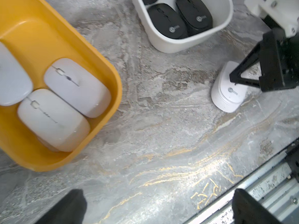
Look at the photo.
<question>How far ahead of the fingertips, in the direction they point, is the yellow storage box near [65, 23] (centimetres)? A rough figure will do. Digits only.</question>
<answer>21</answer>
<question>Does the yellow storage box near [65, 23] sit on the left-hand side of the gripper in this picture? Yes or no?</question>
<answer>Yes.</answer>
